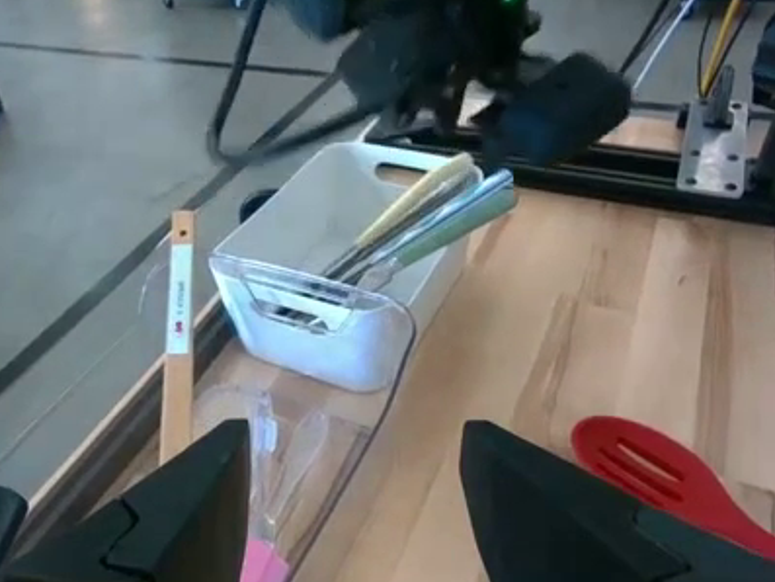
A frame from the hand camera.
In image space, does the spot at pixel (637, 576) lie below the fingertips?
Yes
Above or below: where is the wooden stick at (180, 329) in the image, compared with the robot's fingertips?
Above
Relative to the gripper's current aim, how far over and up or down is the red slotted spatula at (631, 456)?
Right 0.181 m / down 0.135 m
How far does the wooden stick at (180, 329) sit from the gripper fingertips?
0.274 m
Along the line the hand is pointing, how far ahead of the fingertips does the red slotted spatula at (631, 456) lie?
0.224 m
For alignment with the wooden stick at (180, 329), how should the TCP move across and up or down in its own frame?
Left 0.081 m / down 0.067 m
